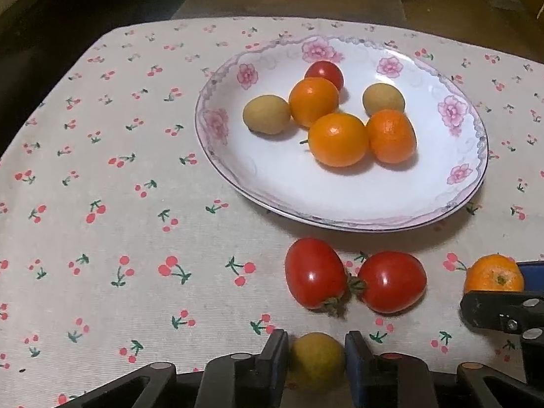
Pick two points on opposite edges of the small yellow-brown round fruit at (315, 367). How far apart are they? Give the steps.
True size: about 2.5 cm
Edge pixels: (313, 391), (319, 332)
Size in pixels = sqrt((319 - 313)^2 + (391 - 332)^2) = 59 px
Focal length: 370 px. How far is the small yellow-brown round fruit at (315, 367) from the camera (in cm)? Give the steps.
Distance = focal length * true size / size in pixels = 370 * 2.5 / 59 = 15.7 cm
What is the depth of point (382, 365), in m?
0.110
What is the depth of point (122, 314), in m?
0.171
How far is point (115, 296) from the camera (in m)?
0.175
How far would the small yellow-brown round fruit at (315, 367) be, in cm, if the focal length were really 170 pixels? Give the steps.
Distance = focal length * true size / size in pixels = 170 * 2.5 / 59 = 7.2 cm
